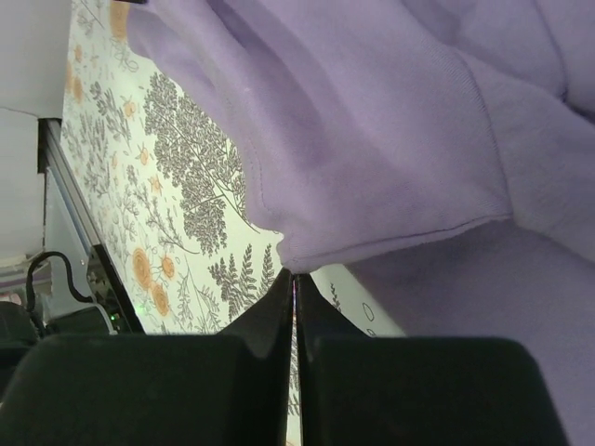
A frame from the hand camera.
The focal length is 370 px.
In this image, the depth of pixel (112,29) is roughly 31.2 centimeters.
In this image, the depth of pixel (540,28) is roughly 9.7 centimeters.
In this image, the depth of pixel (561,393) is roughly 11.1 centimeters.
